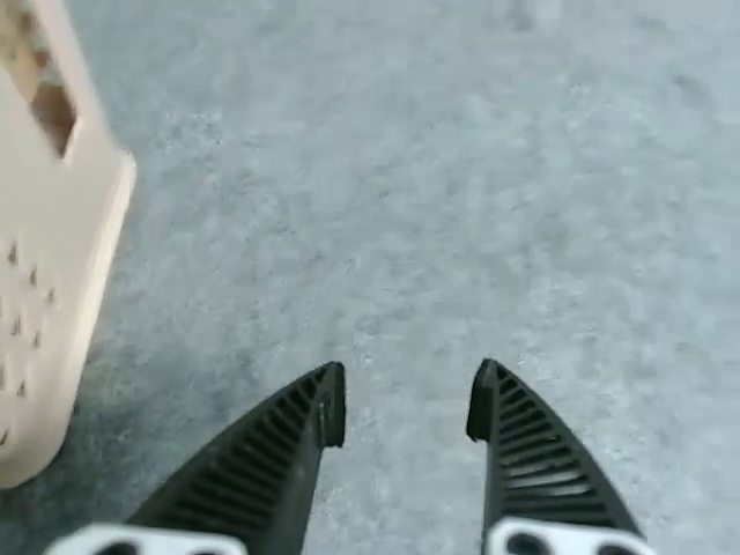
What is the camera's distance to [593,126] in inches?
12.03

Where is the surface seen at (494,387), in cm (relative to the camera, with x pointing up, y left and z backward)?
(-2.4, -2.4, -11.4)

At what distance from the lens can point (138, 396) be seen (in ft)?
0.658

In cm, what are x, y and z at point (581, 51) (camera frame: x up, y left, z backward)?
(14.2, -12.4, -32.9)

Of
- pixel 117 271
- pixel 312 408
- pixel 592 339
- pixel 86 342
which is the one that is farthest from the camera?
pixel 592 339

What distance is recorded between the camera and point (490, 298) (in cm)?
24.8

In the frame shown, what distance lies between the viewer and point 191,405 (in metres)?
0.203

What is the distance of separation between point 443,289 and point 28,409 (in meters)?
0.165

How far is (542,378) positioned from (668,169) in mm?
158

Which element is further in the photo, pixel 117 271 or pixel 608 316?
pixel 608 316

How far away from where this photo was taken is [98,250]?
0.670 ft

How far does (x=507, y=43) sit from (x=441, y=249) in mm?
152

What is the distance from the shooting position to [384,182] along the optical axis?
0.261 metres

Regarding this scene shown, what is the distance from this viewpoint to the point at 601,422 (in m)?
0.236

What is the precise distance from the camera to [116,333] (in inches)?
8.17

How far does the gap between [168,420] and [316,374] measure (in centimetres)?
11.0

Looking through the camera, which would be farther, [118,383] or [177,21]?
[177,21]

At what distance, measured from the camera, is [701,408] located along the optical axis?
249 millimetres

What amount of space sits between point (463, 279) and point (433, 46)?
0.146m

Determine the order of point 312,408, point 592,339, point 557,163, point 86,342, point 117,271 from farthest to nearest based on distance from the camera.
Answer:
1. point 557,163
2. point 592,339
3. point 117,271
4. point 86,342
5. point 312,408

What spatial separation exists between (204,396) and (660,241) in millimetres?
243

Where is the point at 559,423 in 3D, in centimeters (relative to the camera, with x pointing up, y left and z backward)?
(-2.8, -3.4, -10.2)

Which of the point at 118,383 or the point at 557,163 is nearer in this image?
the point at 118,383
